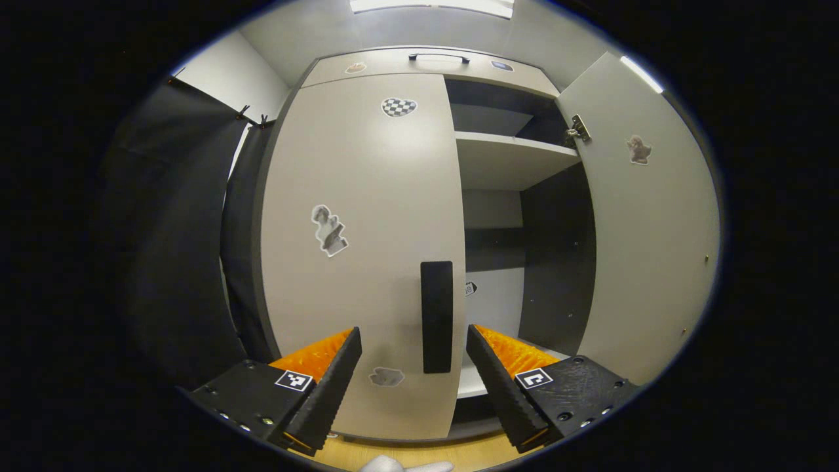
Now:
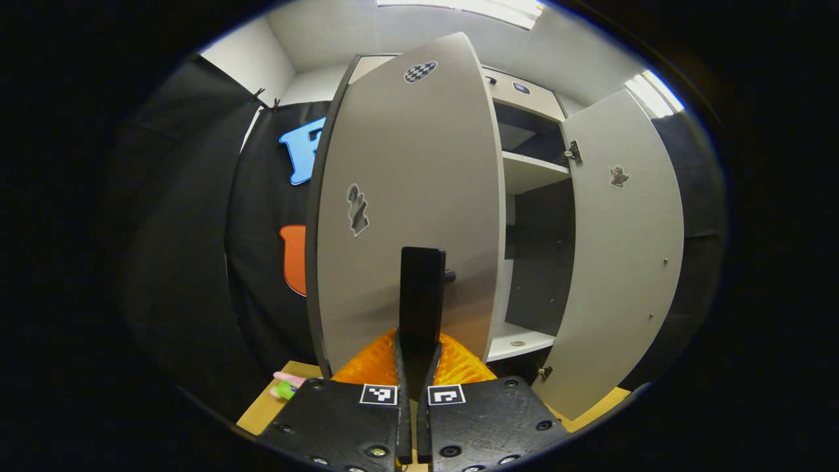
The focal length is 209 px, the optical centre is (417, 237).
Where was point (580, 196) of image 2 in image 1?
[595, 183]
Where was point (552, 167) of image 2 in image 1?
[557, 150]
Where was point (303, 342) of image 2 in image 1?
hidden
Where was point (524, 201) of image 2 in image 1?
[530, 198]
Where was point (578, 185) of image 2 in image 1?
[591, 169]
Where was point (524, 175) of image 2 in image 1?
[523, 164]
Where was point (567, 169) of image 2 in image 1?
[575, 150]
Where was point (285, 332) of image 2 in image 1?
hidden
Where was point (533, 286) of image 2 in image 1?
[548, 298]
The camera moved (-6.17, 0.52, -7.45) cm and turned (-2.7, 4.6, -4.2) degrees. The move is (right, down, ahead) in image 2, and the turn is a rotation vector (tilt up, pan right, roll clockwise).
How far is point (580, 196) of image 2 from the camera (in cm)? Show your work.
In image 1: (595, 183)
Lens distortion: too large to triangulate
Depth ≈ 31.9 cm
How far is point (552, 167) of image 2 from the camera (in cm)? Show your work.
In image 1: (557, 150)
Lens distortion: too large to triangulate
Depth ≈ 33.4 cm
